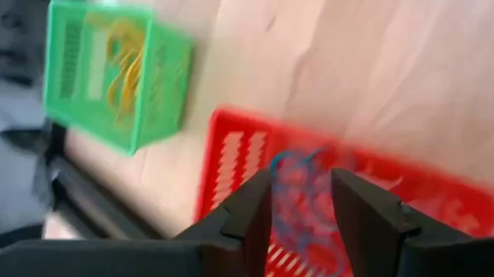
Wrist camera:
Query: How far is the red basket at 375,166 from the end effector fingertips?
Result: The red basket at 375,166 lies roughly 1.7 in from the fingertips.
